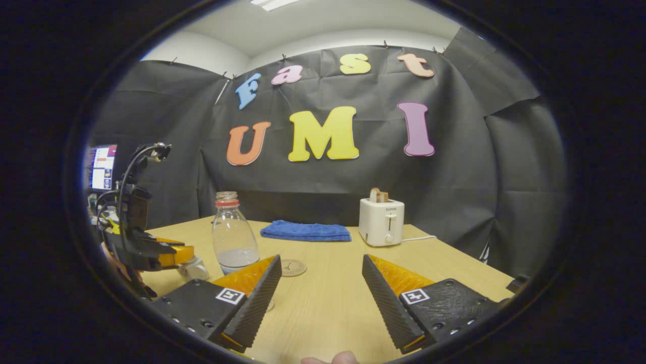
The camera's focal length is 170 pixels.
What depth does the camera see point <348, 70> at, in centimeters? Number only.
78.3
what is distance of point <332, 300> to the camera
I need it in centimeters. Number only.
22.0
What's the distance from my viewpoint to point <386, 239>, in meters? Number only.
0.452
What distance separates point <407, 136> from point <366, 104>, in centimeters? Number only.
28.3
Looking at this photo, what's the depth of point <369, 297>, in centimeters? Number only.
22.2
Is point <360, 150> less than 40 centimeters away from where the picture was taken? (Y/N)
N
